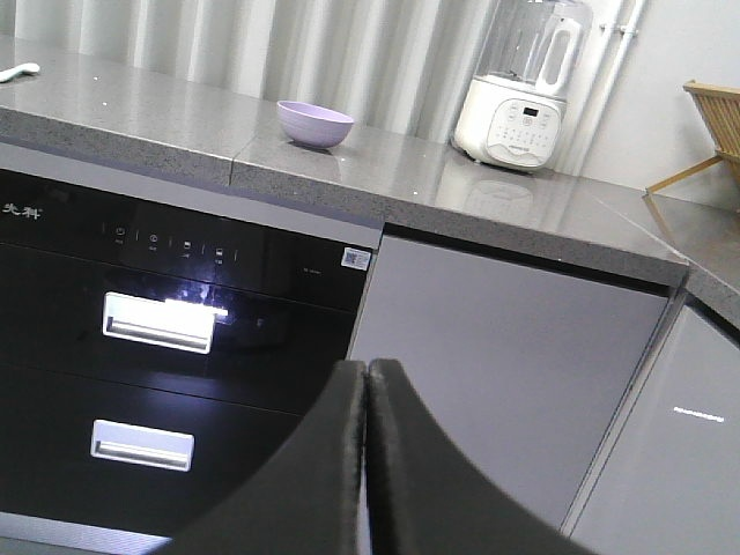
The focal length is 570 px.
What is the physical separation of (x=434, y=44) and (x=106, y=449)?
110.3 centimetres

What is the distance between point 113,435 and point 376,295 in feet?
1.696

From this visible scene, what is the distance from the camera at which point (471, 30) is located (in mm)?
1365

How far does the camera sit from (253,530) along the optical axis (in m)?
0.062

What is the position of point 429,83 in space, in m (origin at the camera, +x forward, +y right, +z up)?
(1.425, 0.147, 0.441)

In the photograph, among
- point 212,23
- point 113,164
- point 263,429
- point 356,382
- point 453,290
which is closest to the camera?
point 356,382

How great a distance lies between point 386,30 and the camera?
136.1cm

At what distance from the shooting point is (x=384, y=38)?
1.366 meters

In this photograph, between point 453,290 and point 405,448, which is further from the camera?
point 453,290

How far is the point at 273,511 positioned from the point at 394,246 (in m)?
0.806

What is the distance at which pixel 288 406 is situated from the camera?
97.7cm

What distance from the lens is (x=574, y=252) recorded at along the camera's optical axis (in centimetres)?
86.6

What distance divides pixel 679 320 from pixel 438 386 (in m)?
0.386

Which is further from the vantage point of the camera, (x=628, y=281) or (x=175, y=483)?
(x=175, y=483)

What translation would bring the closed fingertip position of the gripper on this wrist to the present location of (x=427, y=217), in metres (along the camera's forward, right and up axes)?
(0.718, 0.083, 0.094)

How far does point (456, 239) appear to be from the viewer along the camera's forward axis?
2.856 ft

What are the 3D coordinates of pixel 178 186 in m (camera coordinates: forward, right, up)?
(0.821, -0.272, 0.107)

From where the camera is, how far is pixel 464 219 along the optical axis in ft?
2.758

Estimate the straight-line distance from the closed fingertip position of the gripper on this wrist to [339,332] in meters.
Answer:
0.811

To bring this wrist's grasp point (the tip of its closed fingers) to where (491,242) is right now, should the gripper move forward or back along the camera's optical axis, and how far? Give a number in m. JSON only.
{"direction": "forward", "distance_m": 0.735}

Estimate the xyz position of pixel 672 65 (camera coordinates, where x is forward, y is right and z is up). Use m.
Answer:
(1.394, 0.726, 0.474)

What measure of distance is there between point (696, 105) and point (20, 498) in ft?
5.422

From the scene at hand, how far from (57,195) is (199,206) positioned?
200mm

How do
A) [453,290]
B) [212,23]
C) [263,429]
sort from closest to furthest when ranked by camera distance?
[453,290] → [263,429] → [212,23]

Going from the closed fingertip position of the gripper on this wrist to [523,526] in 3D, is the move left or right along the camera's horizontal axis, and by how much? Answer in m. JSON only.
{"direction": "right", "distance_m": 0.017}

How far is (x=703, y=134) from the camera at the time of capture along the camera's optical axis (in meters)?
1.463

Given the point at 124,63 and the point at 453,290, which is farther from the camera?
the point at 124,63
